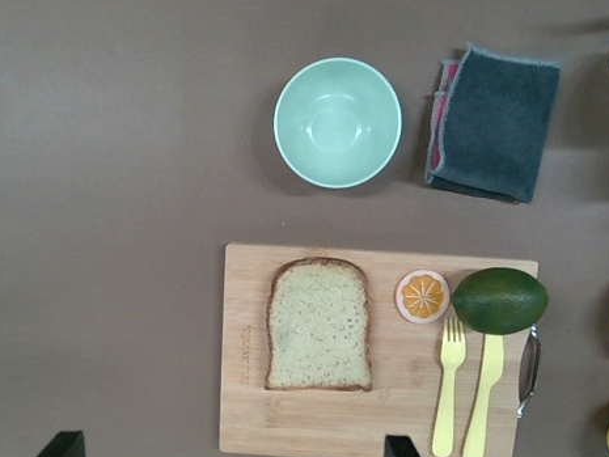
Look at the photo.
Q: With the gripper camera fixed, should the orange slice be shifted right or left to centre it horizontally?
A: Left.
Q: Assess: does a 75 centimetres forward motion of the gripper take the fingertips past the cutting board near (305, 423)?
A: Yes.
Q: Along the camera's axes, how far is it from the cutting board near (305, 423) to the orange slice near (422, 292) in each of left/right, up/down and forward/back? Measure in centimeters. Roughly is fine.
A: Right 12 centimetres / up 15 centimetres / back 3 centimetres.
